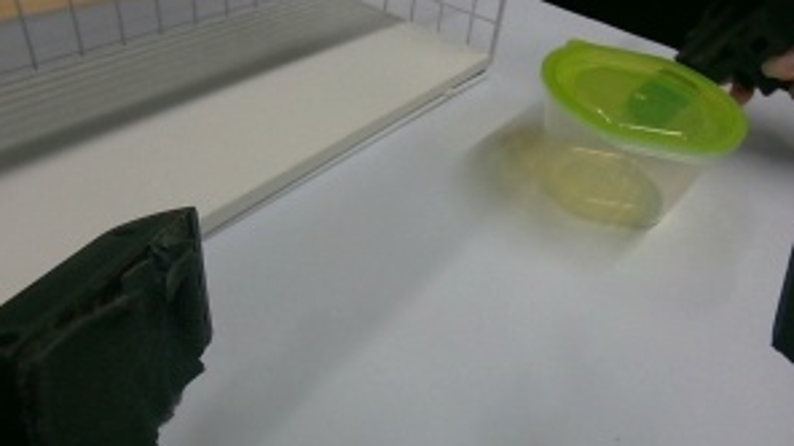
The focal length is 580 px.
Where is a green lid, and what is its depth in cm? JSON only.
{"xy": [645, 100], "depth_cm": 32.0}
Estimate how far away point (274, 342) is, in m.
0.217
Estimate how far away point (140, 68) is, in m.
0.326
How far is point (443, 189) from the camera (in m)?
0.308
